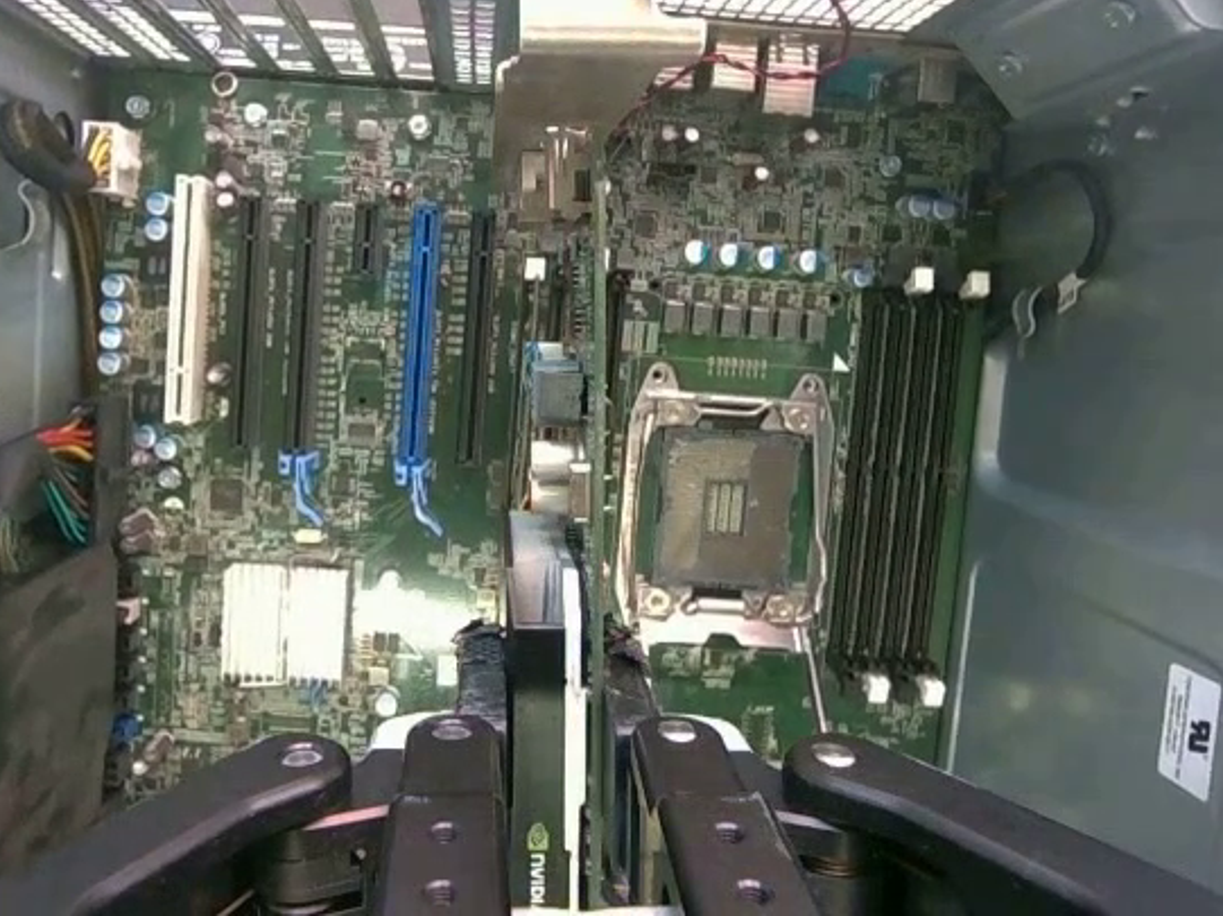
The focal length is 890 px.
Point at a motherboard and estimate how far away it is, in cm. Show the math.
Location: (347, 322)
Opposite edges: (133, 433), (967, 439)
Span in pixels = √((967 − 133)² + (439 − 433)²) = 834 px
Real span ≈ 30.4 cm
Depth = focal length × real span ÷ span in pixels = 890 × 30.4 ÷ 834 = 32.4 cm
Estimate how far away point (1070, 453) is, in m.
0.280
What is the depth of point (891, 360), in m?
0.323
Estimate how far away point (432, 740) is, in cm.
10.4
